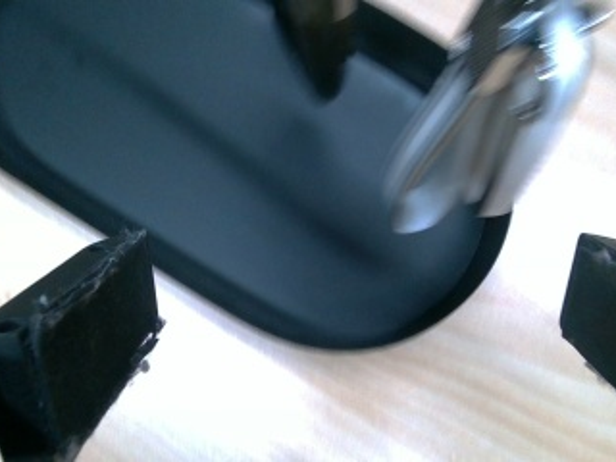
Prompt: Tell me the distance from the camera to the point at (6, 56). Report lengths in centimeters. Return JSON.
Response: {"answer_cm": 22.6}

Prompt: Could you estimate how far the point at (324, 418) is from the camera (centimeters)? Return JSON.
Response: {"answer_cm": 20.0}

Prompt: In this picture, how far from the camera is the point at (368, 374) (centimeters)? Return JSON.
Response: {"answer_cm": 20.2}

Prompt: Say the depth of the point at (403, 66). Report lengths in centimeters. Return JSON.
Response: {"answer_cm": 21.1}

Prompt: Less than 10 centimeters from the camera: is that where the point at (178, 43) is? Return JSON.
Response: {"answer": false}

